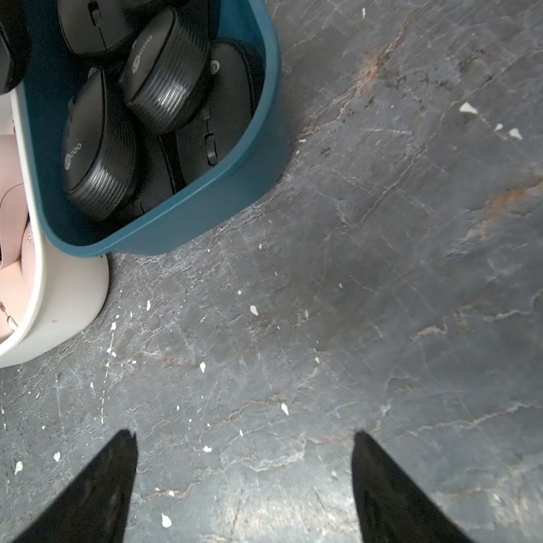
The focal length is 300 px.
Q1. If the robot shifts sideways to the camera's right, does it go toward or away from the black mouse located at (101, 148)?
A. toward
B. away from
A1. B. away from

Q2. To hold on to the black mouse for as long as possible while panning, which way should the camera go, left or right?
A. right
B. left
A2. B. left

